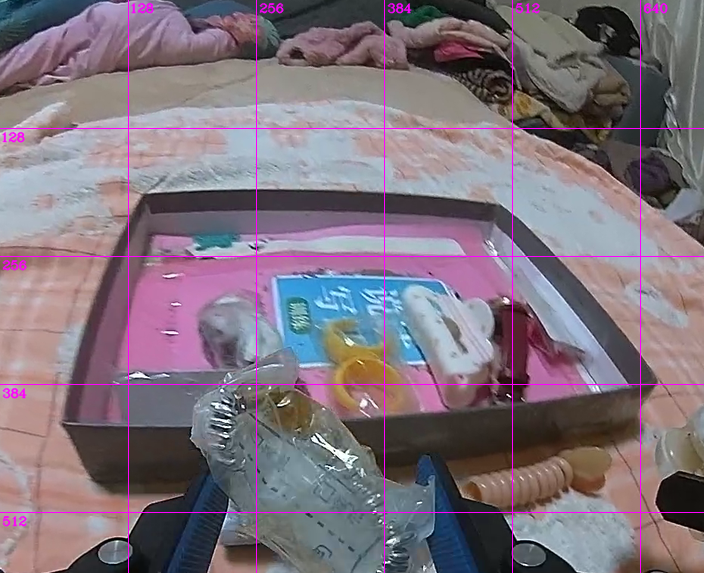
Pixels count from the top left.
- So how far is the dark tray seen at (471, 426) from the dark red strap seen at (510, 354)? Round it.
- 6 cm
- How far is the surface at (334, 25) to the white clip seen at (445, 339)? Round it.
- 196 cm
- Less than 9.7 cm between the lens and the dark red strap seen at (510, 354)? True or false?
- False
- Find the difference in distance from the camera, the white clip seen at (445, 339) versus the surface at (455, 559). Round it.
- 16 cm
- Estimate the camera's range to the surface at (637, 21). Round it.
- 158 cm
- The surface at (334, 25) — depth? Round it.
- 181 cm
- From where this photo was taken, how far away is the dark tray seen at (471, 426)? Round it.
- 19 cm
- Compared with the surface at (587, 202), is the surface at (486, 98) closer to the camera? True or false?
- False
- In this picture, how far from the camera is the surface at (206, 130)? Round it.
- 61 cm
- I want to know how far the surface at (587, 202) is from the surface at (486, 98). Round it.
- 114 cm
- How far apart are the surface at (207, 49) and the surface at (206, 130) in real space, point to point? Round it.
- 88 cm
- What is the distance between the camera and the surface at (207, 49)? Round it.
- 128 cm
